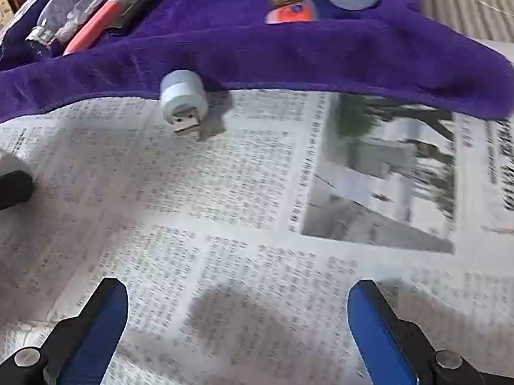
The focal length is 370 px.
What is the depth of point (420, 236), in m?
0.125
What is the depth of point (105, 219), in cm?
17.5
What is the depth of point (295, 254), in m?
0.138
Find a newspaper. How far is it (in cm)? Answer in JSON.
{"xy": [349, 261], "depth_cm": 13.0}
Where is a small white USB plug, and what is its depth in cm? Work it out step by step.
Pixel: (181, 99)
Edge pixels: (159, 106), (206, 93)
Size in pixels = √((206 − 159)² + (106 − 93)²) = 49 px
True size ≈ 2.4 cm
Distance = focal length × true size ÷ size in pixels = 370 × 2.4 ÷ 49 = 18.1 cm
